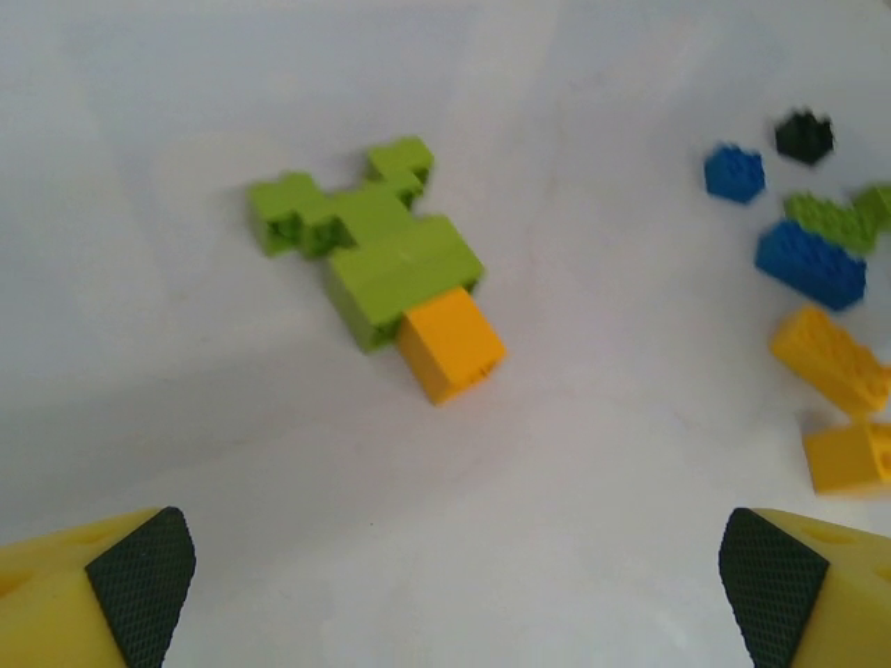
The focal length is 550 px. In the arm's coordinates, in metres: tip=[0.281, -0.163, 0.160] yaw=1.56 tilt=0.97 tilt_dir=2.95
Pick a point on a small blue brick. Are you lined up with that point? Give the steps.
Small blue brick: pixel (732, 170)
Where the gripper would land if lowered straight down: (362, 591)
Offset right in the picture ≈ 0.221 m
Offset up in the picture ≈ 0.252 m
Picture right, in the arm's axes = (cos(yaw), sin(yaw)) = (cos(1.56), sin(1.56)) = (0.011, 1.000)
Picture up, in the arm's axes = (-sin(yaw), cos(yaw)) = (-1.000, 0.011)
Move = offset right × picture right + offset up × picture up = 0.221 × (0.011, 1.000) + 0.252 × (-1.000, 0.011) = (-0.250, 0.224) m
Target = tip + move = (0.281, -0.163) + (-0.250, 0.224) = (0.031, 0.061) m
Length of the move = √((-0.250)² + 0.224²) = 0.336 m
Lined up (within 0.02 m)? 0.336 ≥ 0.02, so no
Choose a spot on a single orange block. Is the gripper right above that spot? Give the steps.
Single orange block: pixel (450, 345)
Where the gripper would land if lowered straight down: (362, 591)
Offset right in the picture ≈ 0.027 m
Offset up in the picture ≈ 0.096 m
Picture right, in the arm's axes = (cos(yaw), sin(yaw)) = (cos(1.56), sin(1.56)) = (0.011, 1.000)
Picture up, in the arm's axes = (-sin(yaw), cos(yaw)) = (-1.000, 0.011)
Move = offset right × picture right + offset up × picture up = 0.027 × (0.011, 1.000) + 0.096 × (-1.000, 0.011) = (-0.096, 0.028) m
Target = tip + move = (0.281, -0.163) + (-0.096, 0.028) = (0.185, -0.135) m
Length of the move = √((-0.096)² + 0.028²) = 0.100 m
Lined up (within 0.02 m)? 0.100 ≥ 0.02, so no
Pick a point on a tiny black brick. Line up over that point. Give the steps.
Tiny black brick: pixel (805, 135)
Where the gripper would land if lowered straight down: (362, 591)
Offset right in the picture ≈ 0.298 m
Offset up in the picture ≈ 0.304 m
Picture right, in the arm's axes = (cos(yaw), sin(yaw)) = (cos(1.56), sin(1.56)) = (0.011, 1.000)
Picture up, in the arm's axes = (-sin(yaw), cos(yaw)) = (-1.000, 0.011)
Move = offset right × picture right + offset up × picture up = 0.298 × (0.011, 1.000) + 0.304 × (-1.000, 0.011) = (-0.301, 0.301) m
Target = tip + move = (0.281, -0.163) + (-0.301, 0.301) = (-0.020, 0.138) m
Length of the move = √((-0.301)² + 0.301²) = 0.426 m
Already lined up (within 0.02 m)? 0.426 ≥ 0.02, so no
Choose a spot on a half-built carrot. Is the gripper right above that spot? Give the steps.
Half-built carrot: pixel (383, 265)
Where the gripper would land if lowered straight down: (362, 591)
Offset right in the picture ≈ -0.003 m
Offset up in the picture ≈ 0.133 m
Picture right, in the arm's axes = (cos(yaw), sin(yaw)) = (cos(1.56), sin(1.56)) = (0.011, 1.000)
Picture up, in the arm's axes = (-sin(yaw), cos(yaw)) = (-1.000, 0.011)
Move = offset right × picture right + offset up × picture up = -0.003 × (0.011, 1.000) + 0.133 × (-1.000, 0.011) = (-0.133, -0.002) m
Target = tip + move = (0.281, -0.163) + (-0.133, -0.002) = (0.148, -0.165) m
Length of the move = √((-0.133)² + (-0.002)²) = 0.133 m
Lined up (within 0.02 m)? 0.133 ≥ 0.02, so no
